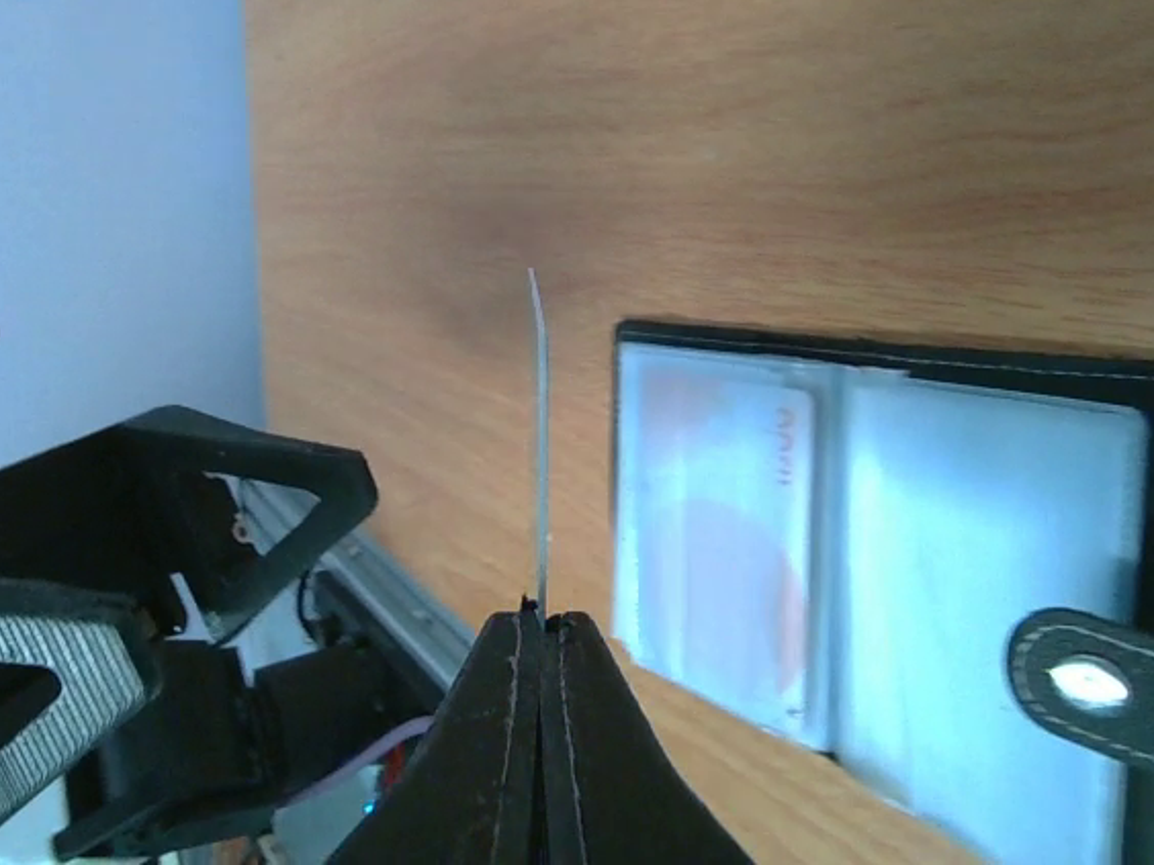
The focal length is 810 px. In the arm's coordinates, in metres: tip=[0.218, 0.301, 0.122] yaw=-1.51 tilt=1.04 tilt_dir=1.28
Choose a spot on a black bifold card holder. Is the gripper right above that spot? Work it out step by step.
Black bifold card holder: at (1128, 712)
Going straight down, the gripper lands at: (992, 512)
Error right in the image ≈ 0.029 m
Error up in the image ≈ -0.020 m
Image right, in the arm's axes = (cos(yaw), sin(yaw)) = (cos(-1.51), sin(-1.51)) = (0.061, -0.998)
Image up, in the arm's axes = (-sin(yaw), cos(yaw)) = (0.998, 0.061)
Move = error right × image right + error up × image up = 0.029 × (0.061, -0.998) + (-0.020) × (0.998, 0.061) = (-0.018, -0.030) m
Target = tip + move = (0.218, 0.301) + (-0.018, -0.030) = (0.200, 0.271) m
Length of the move = √((-0.018)² + (-0.030)²) = 0.035 m
Lined up (within 0.02 m)? 0.035 ≥ 0.02, so no
